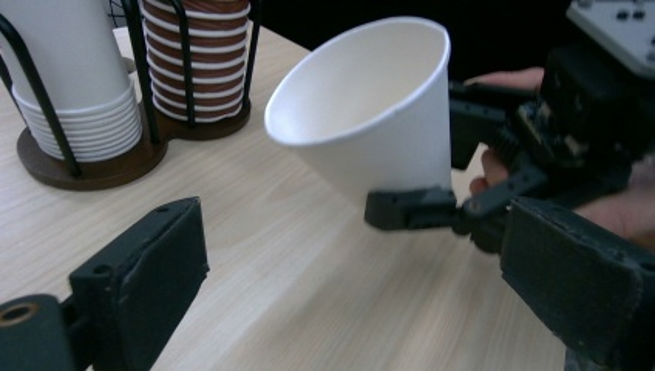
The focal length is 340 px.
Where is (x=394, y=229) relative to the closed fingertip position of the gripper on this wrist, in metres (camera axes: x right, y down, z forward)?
(0.023, 0.013, 0.048)

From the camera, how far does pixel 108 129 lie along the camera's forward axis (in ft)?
0.819

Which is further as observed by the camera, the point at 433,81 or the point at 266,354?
the point at 266,354

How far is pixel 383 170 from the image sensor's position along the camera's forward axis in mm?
138

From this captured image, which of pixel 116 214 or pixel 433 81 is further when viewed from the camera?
pixel 116 214

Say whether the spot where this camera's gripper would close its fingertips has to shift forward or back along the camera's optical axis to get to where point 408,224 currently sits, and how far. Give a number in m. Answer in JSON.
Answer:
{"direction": "forward", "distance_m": 0.044}

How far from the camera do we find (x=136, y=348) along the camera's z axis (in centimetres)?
6.3

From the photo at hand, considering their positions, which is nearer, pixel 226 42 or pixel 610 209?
pixel 610 209

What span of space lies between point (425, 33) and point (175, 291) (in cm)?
13.7

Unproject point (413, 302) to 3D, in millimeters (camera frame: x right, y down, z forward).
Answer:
(64, 86, 249)

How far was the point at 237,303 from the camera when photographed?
0.723ft

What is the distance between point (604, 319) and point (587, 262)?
1.0cm

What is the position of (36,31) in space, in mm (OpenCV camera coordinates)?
(-168, -89, 193)

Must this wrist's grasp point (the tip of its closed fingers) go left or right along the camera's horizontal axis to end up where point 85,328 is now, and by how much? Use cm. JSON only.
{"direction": "left", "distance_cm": 5.1}

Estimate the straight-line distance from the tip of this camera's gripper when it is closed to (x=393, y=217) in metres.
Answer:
0.046

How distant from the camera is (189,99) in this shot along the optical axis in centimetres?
29.3

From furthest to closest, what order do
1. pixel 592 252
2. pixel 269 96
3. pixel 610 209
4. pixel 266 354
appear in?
pixel 269 96 → pixel 266 354 → pixel 610 209 → pixel 592 252

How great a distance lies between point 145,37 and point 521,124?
293mm

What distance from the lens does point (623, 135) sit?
0.151 m

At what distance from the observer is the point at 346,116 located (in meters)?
0.181

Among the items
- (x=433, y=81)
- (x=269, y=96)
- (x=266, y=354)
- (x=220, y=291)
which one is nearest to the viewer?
(x=433, y=81)

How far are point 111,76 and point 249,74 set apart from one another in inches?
4.98

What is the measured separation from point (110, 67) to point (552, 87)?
0.275 metres

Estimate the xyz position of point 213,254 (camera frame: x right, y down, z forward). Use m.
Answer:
(-0.082, 0.049, 0.241)

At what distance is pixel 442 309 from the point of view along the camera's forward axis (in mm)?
250

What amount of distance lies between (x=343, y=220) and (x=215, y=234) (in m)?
0.106

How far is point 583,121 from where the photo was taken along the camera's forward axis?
0.496 feet
